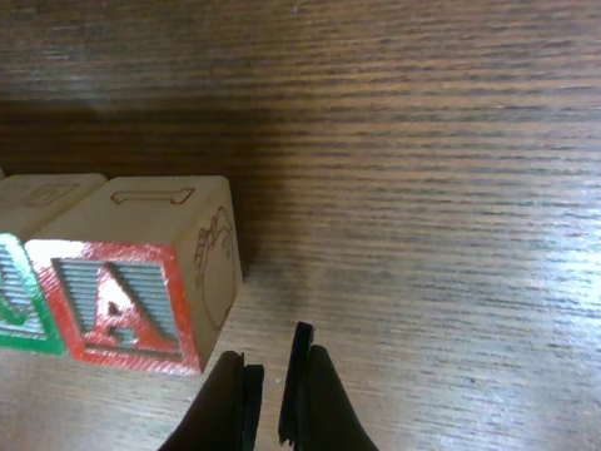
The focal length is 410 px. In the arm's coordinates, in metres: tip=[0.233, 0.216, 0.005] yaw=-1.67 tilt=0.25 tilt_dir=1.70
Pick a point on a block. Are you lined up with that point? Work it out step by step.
Block: at (134, 256)
Where the gripper would land: (261, 327)
Error right in the picture ≈ -0.015 m
Error up in the picture ≈ 0.039 m
Picture right, in the arm's axes = (cos(yaw), sin(yaw)) = (cos(-1.67), sin(-1.67)) = (-0.099, -0.995)
Picture up, in the arm's axes = (-sin(yaw), cos(yaw)) = (0.995, -0.099)
Move = error right × picture right + error up × picture up = -0.015 × (-0.099, -0.995) + 0.039 × (0.995, -0.099) = (0.040, 0.011) m
Goal = tip + move = (0.233, 0.216) + (0.040, 0.011) = (0.273, 0.227) m
Distance to move = √(0.040² + 0.011²) = 0.041 m
Lined up (within 0.02 m)? 0.041 ≥ 0.02, so no
